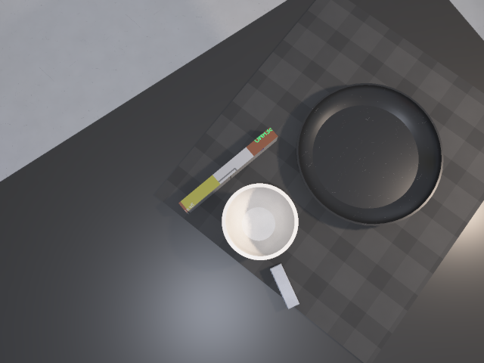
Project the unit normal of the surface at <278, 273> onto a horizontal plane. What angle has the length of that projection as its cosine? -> 90°
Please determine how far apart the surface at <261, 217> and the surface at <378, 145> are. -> 7.1 in
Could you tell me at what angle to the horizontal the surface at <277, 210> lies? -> 56°
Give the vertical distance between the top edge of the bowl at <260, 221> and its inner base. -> 1.7 in
